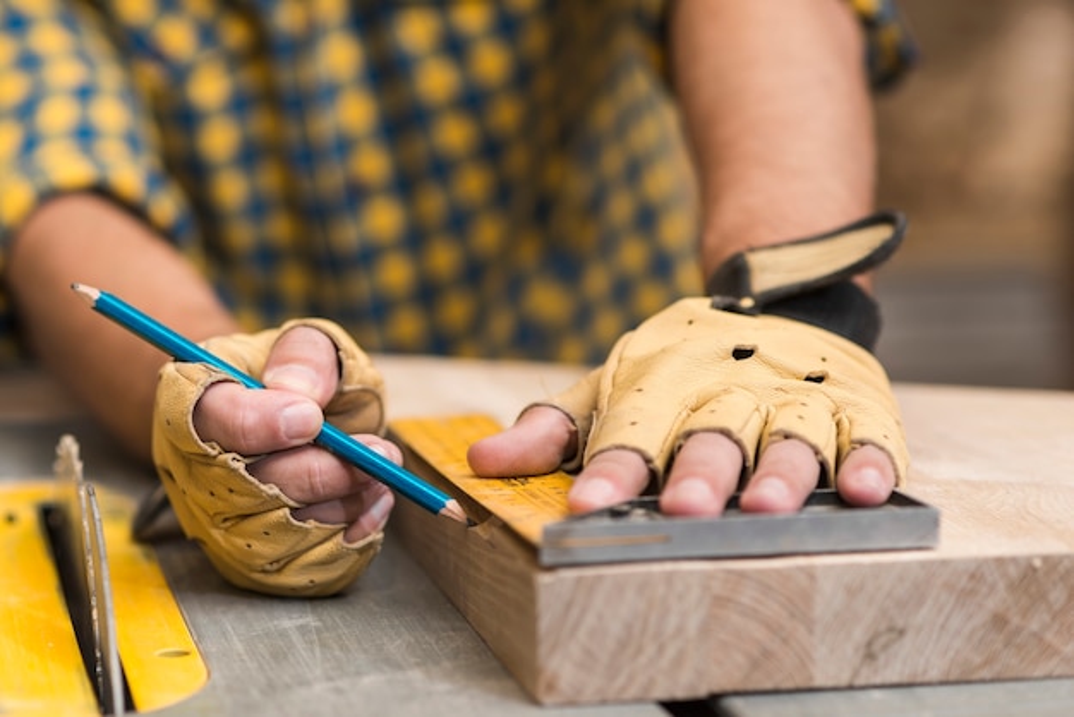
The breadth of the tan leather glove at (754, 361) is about 110mm.
